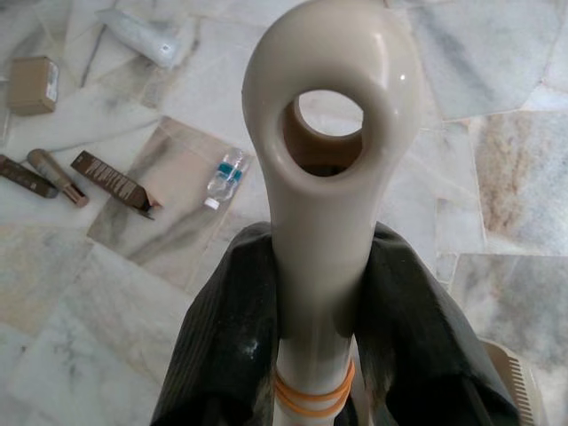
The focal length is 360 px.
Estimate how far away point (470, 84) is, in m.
0.796
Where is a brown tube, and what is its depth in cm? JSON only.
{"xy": [55, 175], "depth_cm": 76.0}
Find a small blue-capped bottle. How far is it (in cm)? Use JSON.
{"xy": [224, 175], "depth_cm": 72.0}
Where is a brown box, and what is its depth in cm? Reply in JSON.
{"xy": [111, 177], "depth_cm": 73.4}
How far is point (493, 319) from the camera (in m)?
0.657
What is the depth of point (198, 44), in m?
0.849
